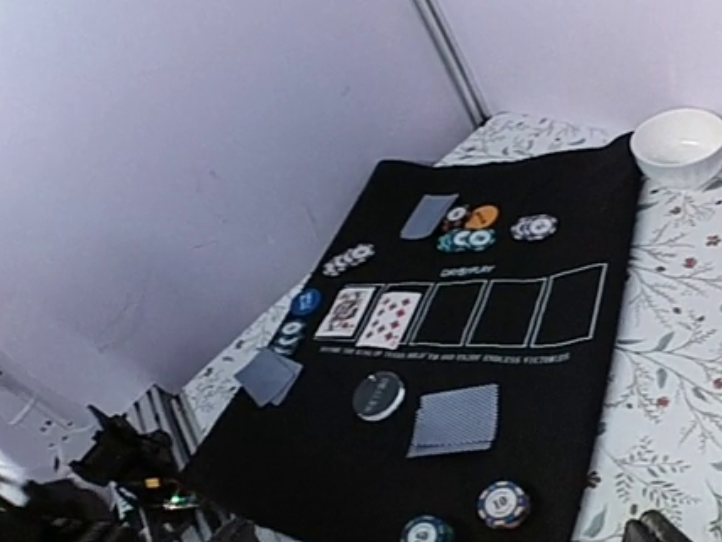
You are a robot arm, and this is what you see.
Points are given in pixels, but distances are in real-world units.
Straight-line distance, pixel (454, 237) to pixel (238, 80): 39.1 centimetres.
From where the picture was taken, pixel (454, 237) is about 74.9 centimetres away.
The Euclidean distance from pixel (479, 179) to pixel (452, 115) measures 22.2 centimetres.
